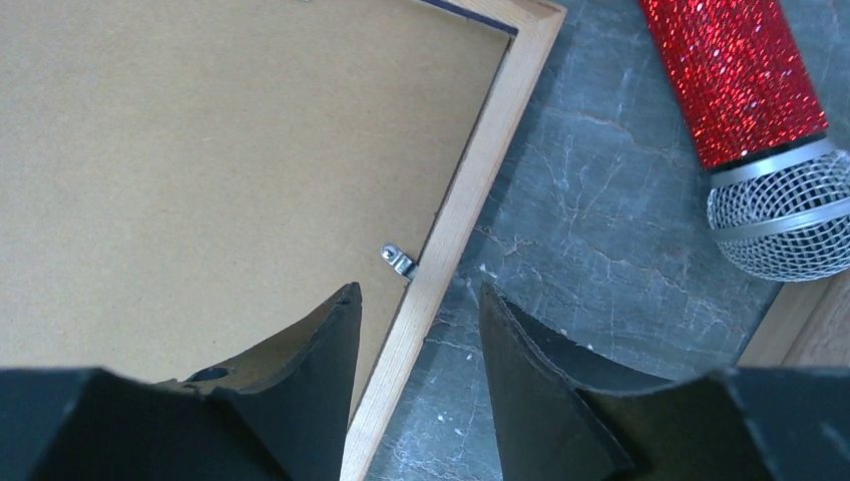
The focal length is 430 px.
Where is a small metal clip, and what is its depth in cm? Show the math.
Position in the image: (394, 256)
Endpoints: (383, 247), (414, 274)
Size in pixels = √((414 − 383)² + (274 − 247)²) = 41 px
Actual size ≈ 1.9 cm
Distance from the camera = focal length × actual size / size in pixels = 430 × 1.9 / 41 = 19.9 cm
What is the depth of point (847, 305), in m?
0.162
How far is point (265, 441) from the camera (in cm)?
5.9
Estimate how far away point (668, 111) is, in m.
0.191
